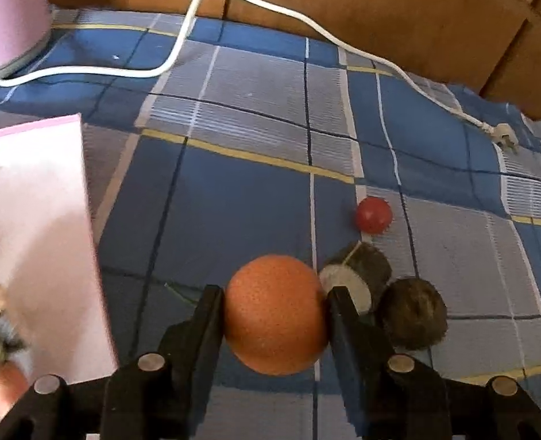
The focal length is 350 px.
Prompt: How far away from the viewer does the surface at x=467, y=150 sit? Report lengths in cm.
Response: 31.6 cm.

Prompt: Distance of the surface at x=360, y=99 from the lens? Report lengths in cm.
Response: 33.3 cm.

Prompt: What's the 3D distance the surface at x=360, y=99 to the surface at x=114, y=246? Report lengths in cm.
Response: 26.9 cm.

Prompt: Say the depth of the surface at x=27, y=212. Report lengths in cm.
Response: 18.0 cm.

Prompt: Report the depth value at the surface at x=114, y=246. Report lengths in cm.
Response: 18.9 cm.

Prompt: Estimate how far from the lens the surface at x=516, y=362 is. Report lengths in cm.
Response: 20.3 cm.

